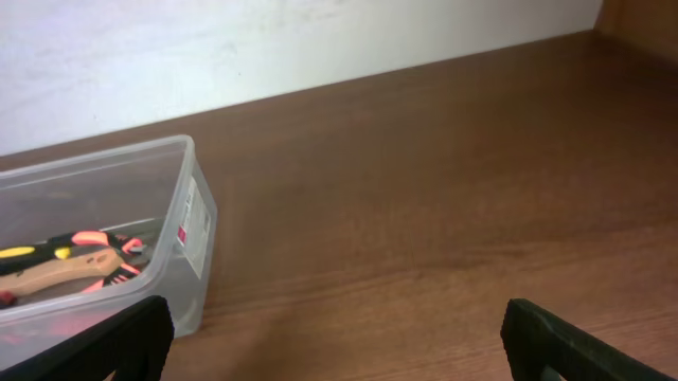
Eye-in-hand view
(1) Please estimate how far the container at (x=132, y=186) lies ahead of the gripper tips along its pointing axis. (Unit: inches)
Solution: 11.5
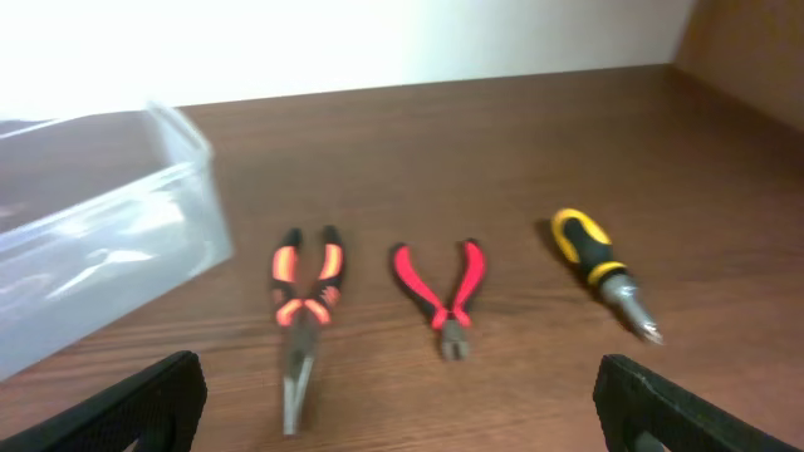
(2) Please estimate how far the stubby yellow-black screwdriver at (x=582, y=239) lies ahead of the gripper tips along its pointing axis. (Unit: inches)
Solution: 8.0
